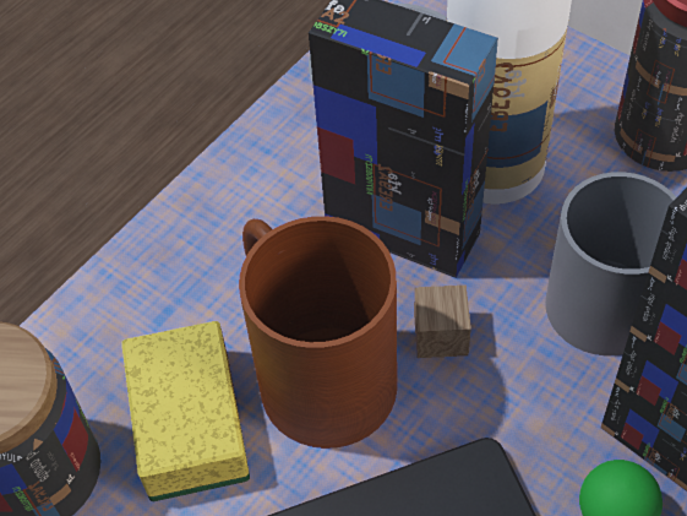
| the ball seen at 621,500 z-depth | 23.4 inches |
| the box seen at 403,125 range from camera | 24.9 inches |
| further back: the point at 623,41 or the point at 630,260 | the point at 623,41 |
